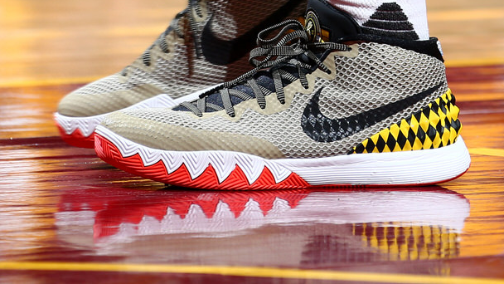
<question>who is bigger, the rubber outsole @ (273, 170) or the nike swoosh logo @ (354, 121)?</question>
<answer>rubber outsole</answer>
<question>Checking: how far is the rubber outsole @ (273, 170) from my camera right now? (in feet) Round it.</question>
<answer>4</answer>
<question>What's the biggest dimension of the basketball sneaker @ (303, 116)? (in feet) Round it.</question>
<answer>1</answer>
